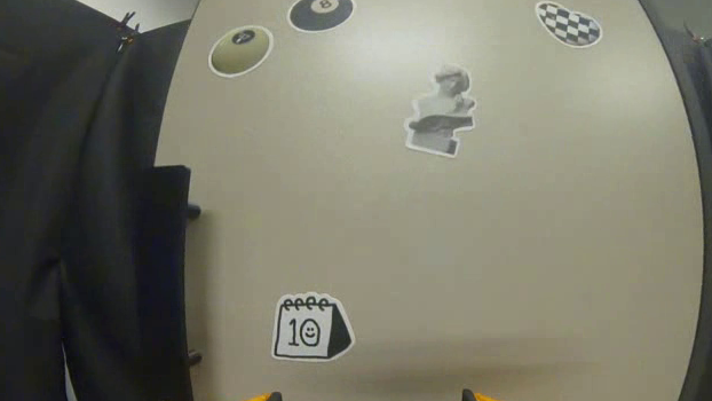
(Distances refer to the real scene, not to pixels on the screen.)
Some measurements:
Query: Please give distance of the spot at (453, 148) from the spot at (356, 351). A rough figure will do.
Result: about 0.14 m
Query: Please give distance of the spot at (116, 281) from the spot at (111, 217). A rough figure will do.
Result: about 0.15 m
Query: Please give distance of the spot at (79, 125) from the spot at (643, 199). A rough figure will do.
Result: about 1.08 m
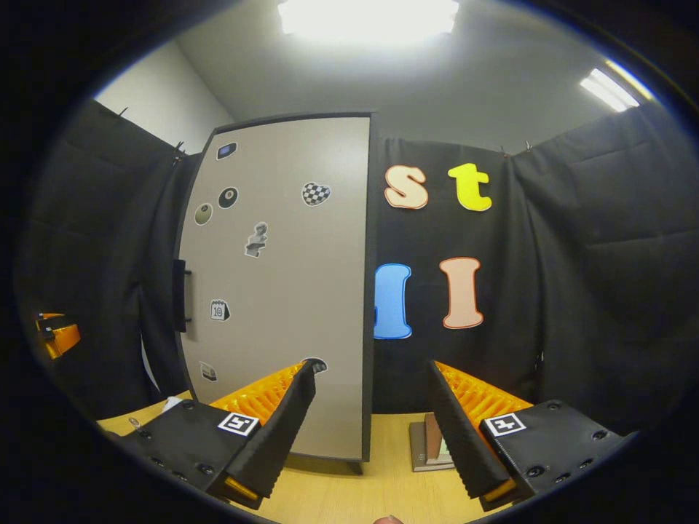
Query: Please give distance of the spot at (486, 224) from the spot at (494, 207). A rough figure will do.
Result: about 0.12 m
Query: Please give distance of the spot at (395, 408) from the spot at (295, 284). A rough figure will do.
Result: about 0.74 m
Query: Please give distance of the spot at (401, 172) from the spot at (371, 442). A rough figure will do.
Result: about 1.19 m
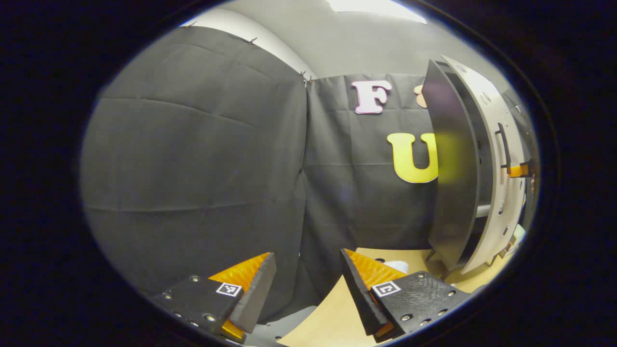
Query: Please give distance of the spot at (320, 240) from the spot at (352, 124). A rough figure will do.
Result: about 0.88 m
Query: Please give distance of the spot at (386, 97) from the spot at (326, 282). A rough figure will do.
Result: about 1.58 m
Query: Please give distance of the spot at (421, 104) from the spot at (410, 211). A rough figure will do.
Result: about 0.77 m
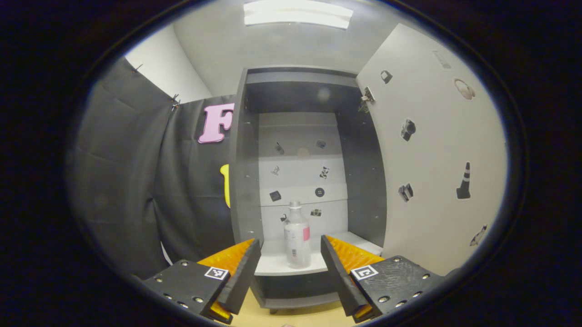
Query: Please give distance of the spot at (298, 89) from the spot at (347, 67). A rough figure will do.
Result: about 2.15 m
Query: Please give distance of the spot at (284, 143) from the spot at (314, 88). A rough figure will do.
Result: about 0.29 m
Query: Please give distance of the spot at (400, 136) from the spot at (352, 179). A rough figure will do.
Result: about 0.31 m
